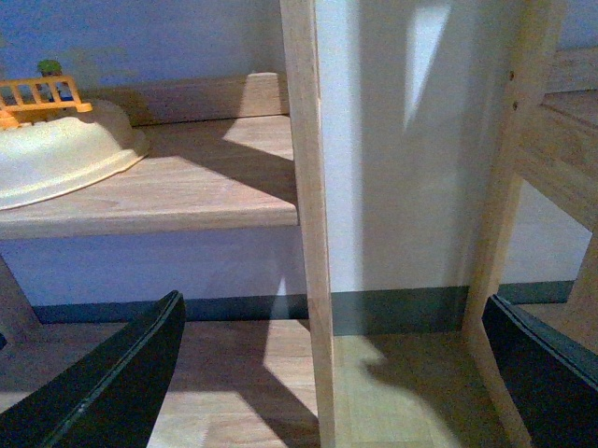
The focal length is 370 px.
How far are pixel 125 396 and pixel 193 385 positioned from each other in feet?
1.914

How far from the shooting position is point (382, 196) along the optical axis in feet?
1.945

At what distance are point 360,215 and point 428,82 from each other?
220mm

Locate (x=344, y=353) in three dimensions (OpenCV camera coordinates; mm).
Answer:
(90, 244, 733)

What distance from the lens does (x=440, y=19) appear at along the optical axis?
0.470 metres

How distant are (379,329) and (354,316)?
63 mm

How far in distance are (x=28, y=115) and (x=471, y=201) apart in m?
0.588

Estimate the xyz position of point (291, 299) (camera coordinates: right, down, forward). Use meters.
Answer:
(-0.014, 0.130, 0.698)

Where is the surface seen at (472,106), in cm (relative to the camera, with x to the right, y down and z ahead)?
(24.7, -17.4, 52.7)

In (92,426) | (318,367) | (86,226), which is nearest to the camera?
(92,426)

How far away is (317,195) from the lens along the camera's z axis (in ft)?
0.855

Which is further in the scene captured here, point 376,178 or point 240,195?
point 376,178

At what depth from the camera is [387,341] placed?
75.0cm

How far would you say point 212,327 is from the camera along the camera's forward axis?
0.700 meters

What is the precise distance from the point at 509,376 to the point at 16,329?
84.9 cm

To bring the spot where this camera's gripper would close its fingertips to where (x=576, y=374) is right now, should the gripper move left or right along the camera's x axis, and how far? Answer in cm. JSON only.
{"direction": "right", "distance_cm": 4.4}

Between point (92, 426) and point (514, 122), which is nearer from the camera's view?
point (92, 426)

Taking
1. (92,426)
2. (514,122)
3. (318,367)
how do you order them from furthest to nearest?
1. (514,122)
2. (318,367)
3. (92,426)

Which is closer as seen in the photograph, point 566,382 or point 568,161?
point 566,382

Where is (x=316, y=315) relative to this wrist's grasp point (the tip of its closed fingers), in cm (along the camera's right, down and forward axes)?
(0.6, 5.2, 21.9)

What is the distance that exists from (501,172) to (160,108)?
1.588ft

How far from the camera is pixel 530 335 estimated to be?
81 millimetres

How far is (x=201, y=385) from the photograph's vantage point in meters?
0.595

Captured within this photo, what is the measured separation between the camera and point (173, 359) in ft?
0.303

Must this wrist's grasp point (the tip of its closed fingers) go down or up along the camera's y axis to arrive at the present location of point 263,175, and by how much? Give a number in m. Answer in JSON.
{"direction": "up", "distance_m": 0.069}

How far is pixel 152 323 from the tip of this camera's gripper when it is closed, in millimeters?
45

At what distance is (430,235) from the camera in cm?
63.1
